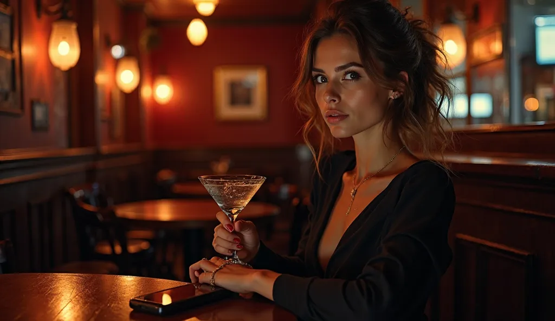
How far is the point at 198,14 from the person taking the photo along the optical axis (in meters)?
8.59

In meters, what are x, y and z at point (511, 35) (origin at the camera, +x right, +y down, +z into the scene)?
(2.14, -1.14, 5.03)

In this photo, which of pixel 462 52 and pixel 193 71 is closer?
pixel 462 52

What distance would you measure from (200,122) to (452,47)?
5.09 m

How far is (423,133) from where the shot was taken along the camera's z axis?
163 centimetres

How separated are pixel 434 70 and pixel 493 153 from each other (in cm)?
146

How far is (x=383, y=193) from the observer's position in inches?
58.7

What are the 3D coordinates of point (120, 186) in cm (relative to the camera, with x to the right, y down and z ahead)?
(-179, 30, 623)

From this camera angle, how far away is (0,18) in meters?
3.73

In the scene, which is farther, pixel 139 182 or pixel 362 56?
pixel 139 182

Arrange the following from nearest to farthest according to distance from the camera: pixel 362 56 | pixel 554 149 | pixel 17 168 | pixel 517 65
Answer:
pixel 362 56 < pixel 554 149 < pixel 17 168 < pixel 517 65

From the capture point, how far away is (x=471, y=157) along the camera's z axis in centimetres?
258

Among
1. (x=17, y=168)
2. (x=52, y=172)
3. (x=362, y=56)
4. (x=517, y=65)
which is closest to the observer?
(x=362, y=56)

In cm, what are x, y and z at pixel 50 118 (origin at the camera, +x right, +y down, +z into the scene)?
(-200, -37, 485)

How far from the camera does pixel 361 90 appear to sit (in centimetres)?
153

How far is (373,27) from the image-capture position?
1.53 meters

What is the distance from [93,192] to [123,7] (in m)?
4.20

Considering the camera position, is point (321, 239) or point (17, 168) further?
point (17, 168)

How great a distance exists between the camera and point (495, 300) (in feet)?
6.56

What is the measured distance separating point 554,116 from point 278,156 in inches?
176

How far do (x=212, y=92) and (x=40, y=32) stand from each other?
4.42 metres

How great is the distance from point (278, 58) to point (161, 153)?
2427mm

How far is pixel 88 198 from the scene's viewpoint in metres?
3.95
